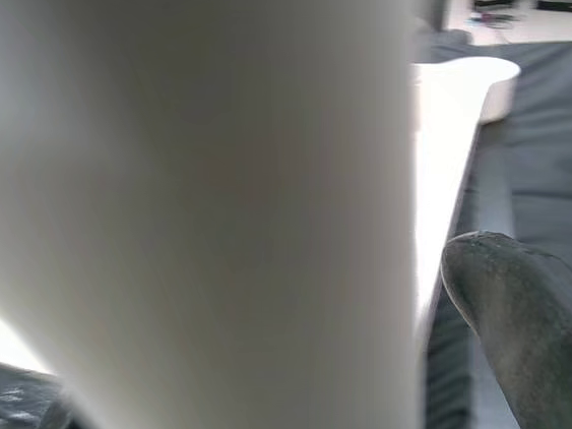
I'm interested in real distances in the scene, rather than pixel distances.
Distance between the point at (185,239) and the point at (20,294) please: 4.1cm
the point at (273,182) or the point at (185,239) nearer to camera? The point at (273,182)
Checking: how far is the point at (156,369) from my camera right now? 7.8cm
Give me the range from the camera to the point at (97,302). 7.7cm
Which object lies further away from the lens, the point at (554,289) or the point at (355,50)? The point at (355,50)
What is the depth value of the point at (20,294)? 10.1cm
